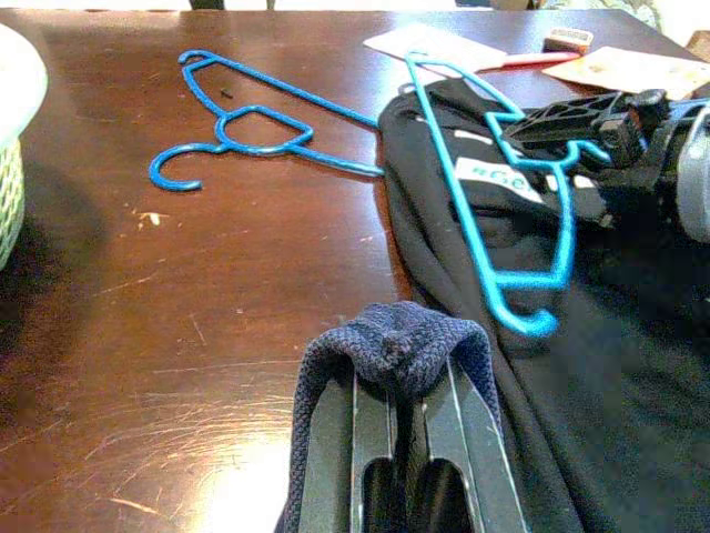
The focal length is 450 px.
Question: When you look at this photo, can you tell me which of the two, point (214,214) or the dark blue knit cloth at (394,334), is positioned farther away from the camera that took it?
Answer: Point (214,214) is farther.

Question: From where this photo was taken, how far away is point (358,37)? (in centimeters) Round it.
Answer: 55 centimeters.

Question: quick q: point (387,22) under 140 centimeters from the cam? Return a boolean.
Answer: true

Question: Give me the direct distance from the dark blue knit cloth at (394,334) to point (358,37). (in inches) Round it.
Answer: approx 22 inches

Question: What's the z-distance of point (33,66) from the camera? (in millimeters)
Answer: It's about 235 millimeters away.

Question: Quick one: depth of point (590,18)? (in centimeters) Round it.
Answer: About 62 centimeters.

